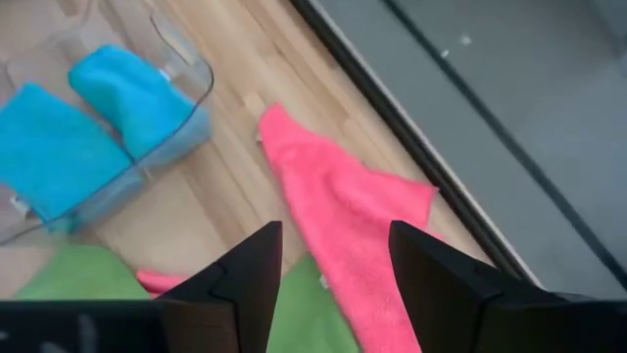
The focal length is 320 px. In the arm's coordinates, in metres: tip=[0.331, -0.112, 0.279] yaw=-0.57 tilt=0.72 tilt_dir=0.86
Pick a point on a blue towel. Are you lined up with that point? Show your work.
Blue towel: at (116, 81)
Where the gripper would land if lowered straight down: (288, 276)
Gap right in the picture ≈ -0.207 m
Gap up in the picture ≈ 0.205 m
Picture right, in the arm's axes = (cos(yaw), sin(yaw)) = (cos(-0.57), sin(-0.57)) = (0.842, -0.540)
Picture up, in the arm's axes = (-sin(yaw), cos(yaw)) = (0.540, 0.842)
Move = gap right · picture right + gap up · picture up = -0.207 · (0.842, -0.540) + 0.205 · (0.540, 0.842) = (-0.064, 0.284) m
Goal = tip + move = (0.331, -0.112) + (-0.064, 0.284) = (0.267, 0.172) m
Distance to move = √((-0.064)² + 0.284²) = 0.291 m
Lined up (within 0.02 m)? 0.291 ≥ 0.02, so no
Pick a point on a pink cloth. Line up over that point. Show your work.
Pink cloth: at (347, 199)
Where the gripper would land if lowered straight down: (288, 276)
Gap right in the picture ≈ 0.070 m
Gap up in the picture ≈ 0.093 m
Picture right, in the arm's axes = (cos(yaw), sin(yaw)) = (cos(-0.57), sin(-0.57)) = (0.842, -0.540)
Picture up, in the arm's axes = (-sin(yaw), cos(yaw)) = (0.540, 0.842)
Move = gap right · picture right + gap up · picture up = 0.070 · (0.842, -0.540) + 0.093 · (0.540, 0.842) = (0.109, 0.041) m
Goal = tip + move = (0.331, -0.112) + (0.109, 0.041) = (0.440, -0.071) m
Distance to move = √(0.109² + 0.041²) = 0.116 m
Lined up before moving (within 0.02 m)? 0.116 ≥ 0.02, so no
